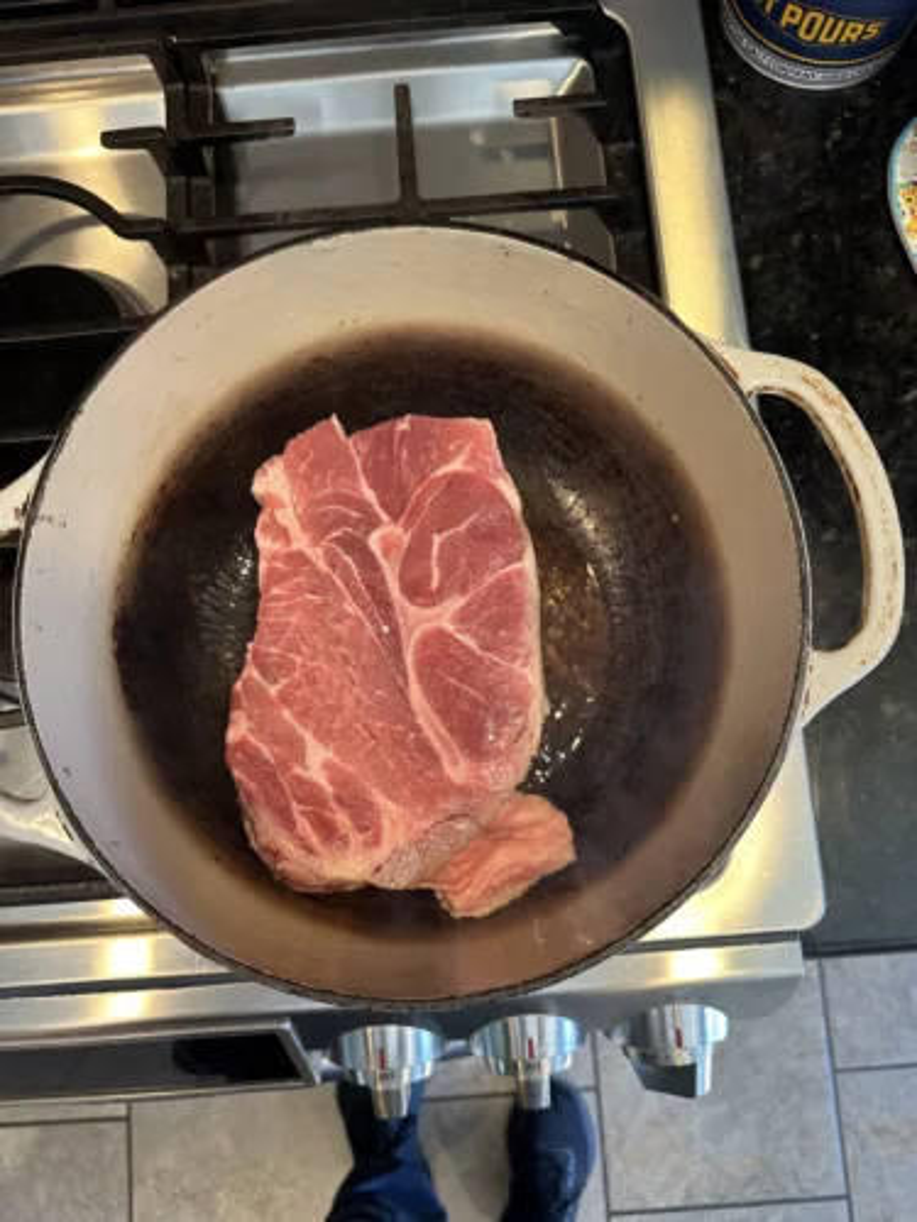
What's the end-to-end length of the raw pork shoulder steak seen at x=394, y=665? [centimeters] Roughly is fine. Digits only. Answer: 19
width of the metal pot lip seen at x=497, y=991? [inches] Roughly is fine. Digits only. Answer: 11
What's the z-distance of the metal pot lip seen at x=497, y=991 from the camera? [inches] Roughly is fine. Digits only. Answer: 23
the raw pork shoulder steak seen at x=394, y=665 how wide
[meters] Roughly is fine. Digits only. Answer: 0.12
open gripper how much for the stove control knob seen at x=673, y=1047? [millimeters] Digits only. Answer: 46
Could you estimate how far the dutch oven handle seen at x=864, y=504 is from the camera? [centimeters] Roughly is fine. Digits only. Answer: 62
